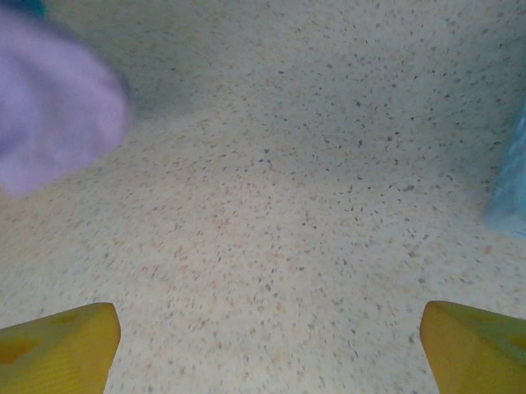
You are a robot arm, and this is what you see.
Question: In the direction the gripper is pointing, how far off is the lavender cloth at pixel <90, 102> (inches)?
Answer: 4.7 in

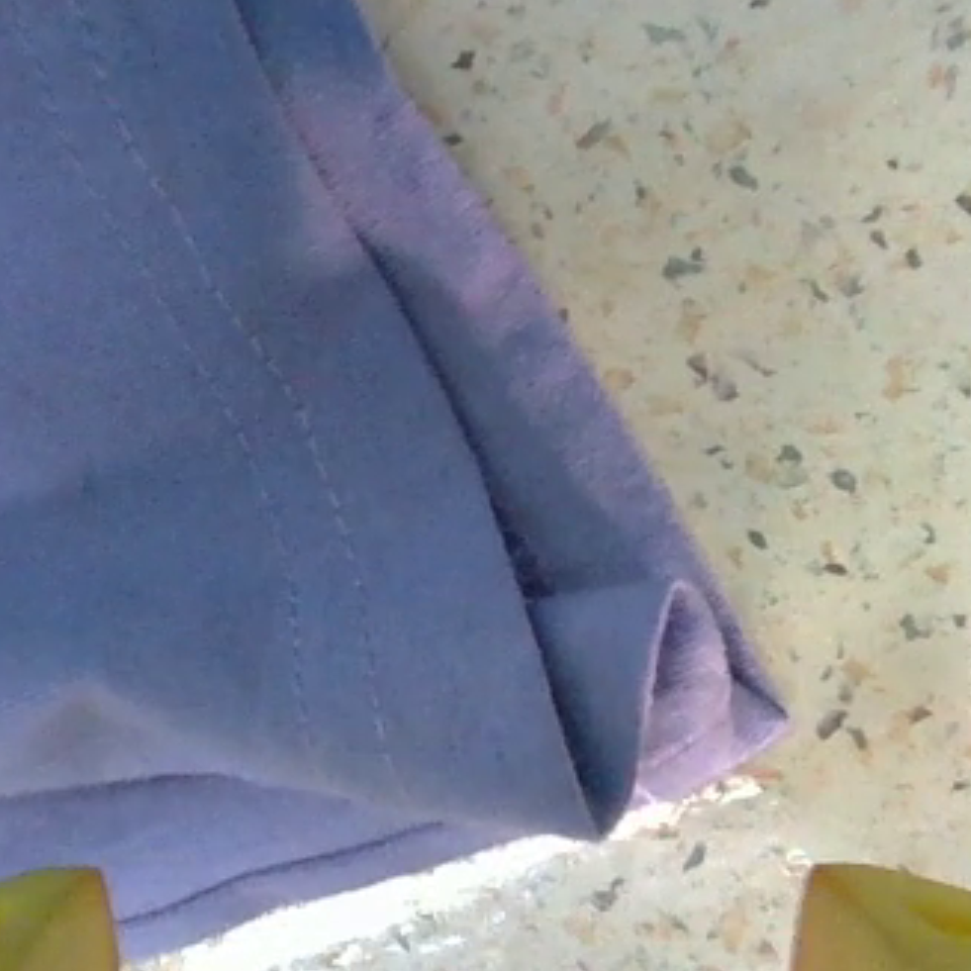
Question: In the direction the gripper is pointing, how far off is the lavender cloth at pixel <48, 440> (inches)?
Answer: 1.6 in

